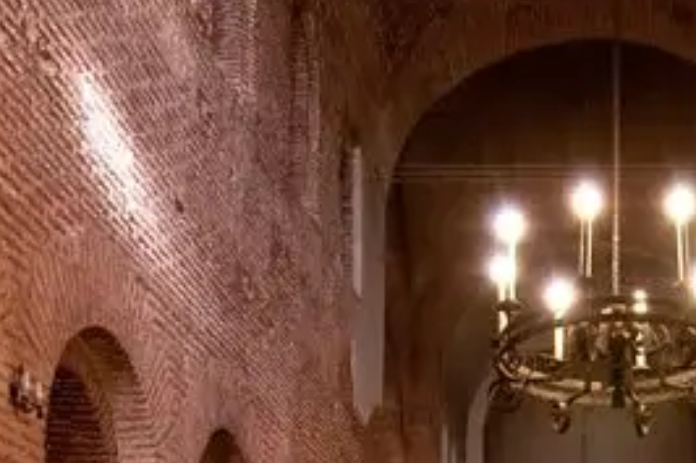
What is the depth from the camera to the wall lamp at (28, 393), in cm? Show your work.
Opposite edges: (23, 366), (23, 413)
Real span across the line of sight ≈ 24.0 cm
Span in pixels = 413 - 366 = 47 px
Focal length ≈ 2210 px
Distance = focal length · real span / span in pixels = 2210 · 24.0 / 47 = 1128.5 cm
